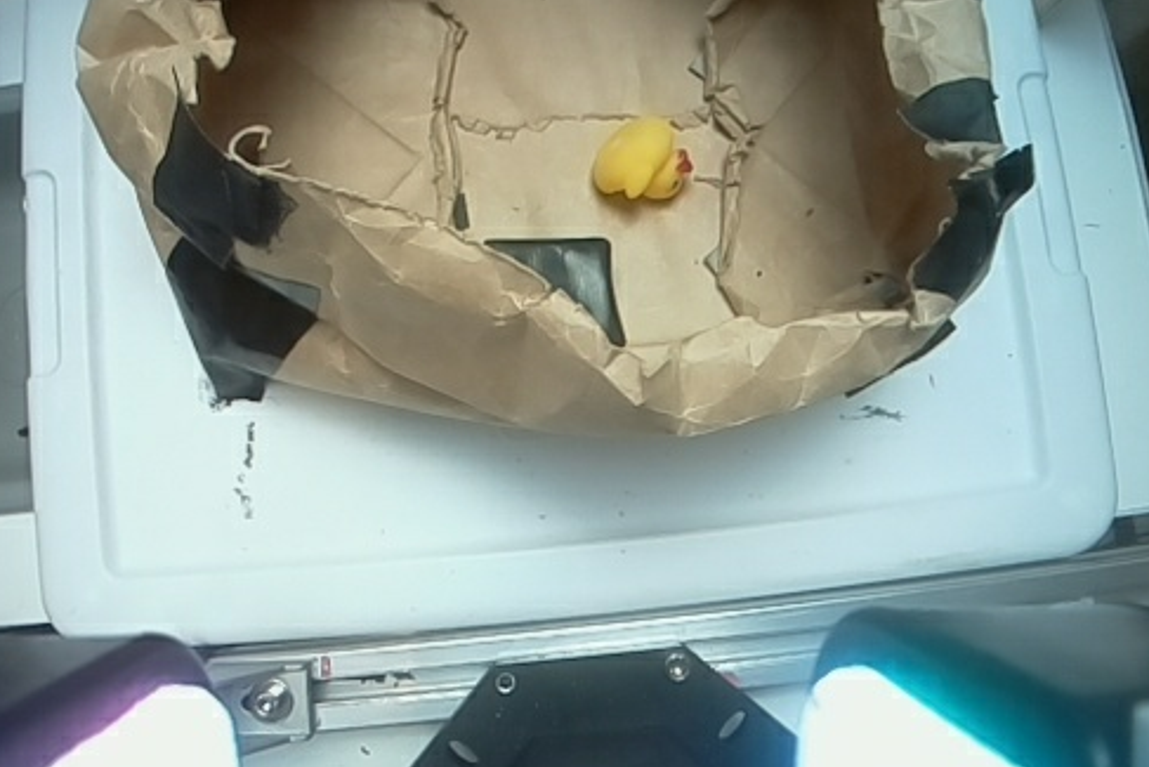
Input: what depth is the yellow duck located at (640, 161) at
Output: Depth: 27.6 centimetres.
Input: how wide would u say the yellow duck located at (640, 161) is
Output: It measures about 3.1 centimetres.
